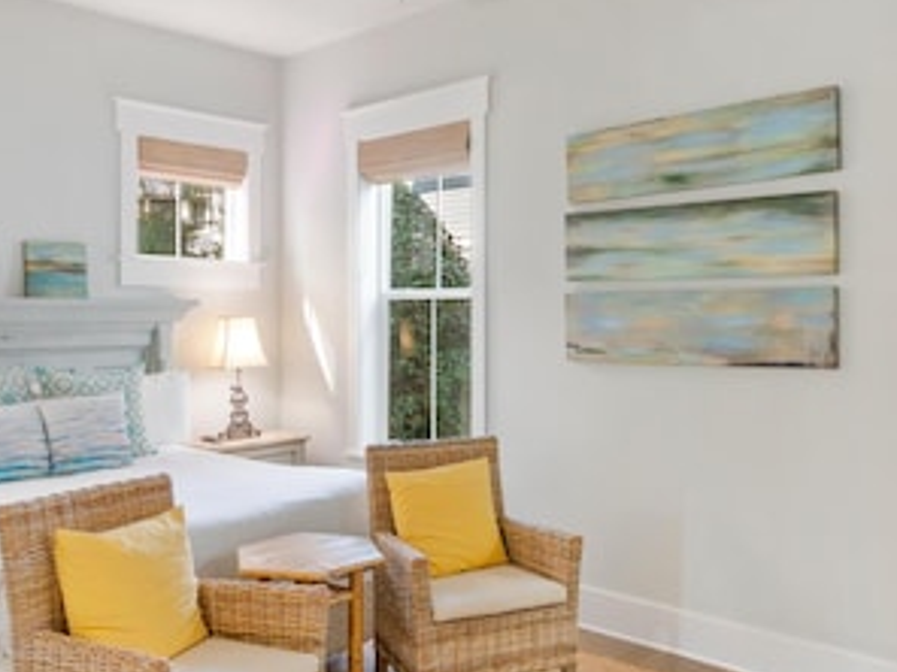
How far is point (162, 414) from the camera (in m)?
4.566
